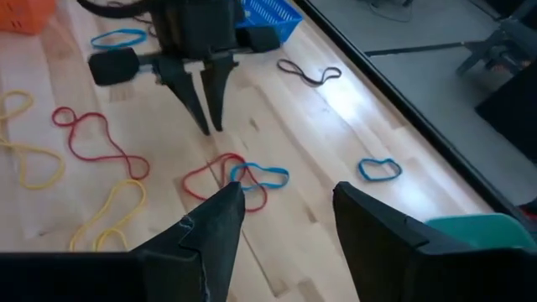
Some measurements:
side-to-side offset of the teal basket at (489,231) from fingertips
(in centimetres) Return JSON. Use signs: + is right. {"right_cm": 25.9}
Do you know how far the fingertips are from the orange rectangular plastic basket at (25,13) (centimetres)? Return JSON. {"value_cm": 42.7}
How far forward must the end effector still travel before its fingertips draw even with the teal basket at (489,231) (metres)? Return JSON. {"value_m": 0.177}
